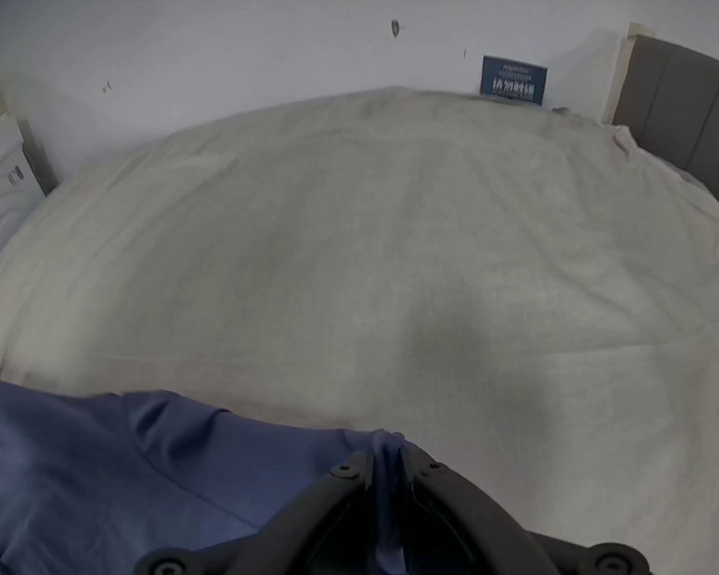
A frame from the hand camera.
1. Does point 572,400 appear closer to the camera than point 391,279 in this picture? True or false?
true
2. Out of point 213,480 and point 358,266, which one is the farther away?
point 358,266
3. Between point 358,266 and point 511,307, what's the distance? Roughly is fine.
~111 millimeters
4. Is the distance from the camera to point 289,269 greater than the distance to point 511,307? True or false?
true
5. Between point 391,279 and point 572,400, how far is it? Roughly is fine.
~142 millimeters
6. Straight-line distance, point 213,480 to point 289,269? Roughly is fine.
~154 millimeters
